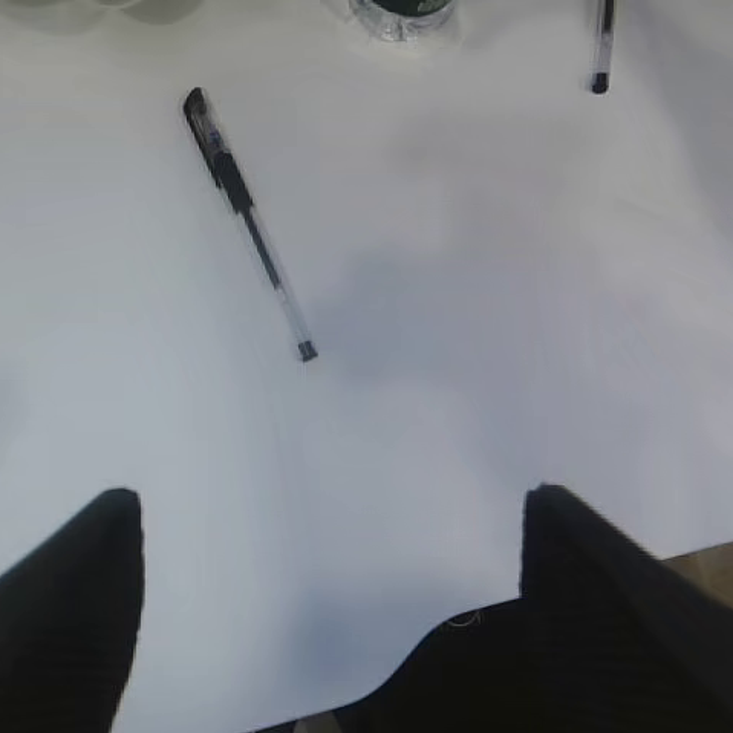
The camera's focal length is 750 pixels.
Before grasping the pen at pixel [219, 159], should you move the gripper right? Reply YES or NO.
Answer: NO
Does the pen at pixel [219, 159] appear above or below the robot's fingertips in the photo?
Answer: above
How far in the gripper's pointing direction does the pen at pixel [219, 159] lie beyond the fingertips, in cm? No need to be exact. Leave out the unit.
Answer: 29
